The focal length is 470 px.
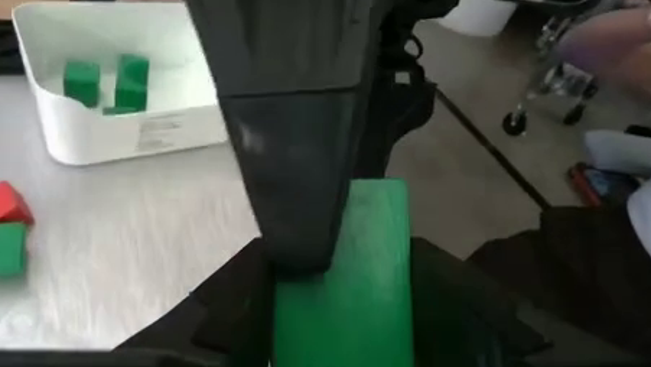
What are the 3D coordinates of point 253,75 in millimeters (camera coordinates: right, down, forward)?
(-14, -21, 89)

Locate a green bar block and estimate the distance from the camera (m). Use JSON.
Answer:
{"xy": [342, 305], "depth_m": 0.095}

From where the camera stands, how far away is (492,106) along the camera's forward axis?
8.320 feet

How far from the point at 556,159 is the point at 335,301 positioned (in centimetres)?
252.5

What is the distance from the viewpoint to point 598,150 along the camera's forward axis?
888 mm

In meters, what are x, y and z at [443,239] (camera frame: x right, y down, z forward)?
(0.415, 0.197, 1.709)

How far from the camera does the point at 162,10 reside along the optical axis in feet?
1.513

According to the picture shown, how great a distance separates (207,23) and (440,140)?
2.135 m

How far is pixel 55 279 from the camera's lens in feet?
1.030

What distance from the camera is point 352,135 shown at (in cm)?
9.0

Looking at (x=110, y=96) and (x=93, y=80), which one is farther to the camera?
(x=110, y=96)

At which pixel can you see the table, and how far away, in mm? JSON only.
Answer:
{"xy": [147, 226], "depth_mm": 371}

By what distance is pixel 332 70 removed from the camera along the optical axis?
0.089 metres

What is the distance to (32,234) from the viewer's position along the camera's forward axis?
12.95 inches

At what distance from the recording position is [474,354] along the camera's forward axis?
0.071 metres

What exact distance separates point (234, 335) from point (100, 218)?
34.1 cm

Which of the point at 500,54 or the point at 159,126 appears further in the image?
the point at 500,54

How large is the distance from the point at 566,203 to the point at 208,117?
206.1 centimetres

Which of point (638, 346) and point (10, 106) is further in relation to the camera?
point (638, 346)
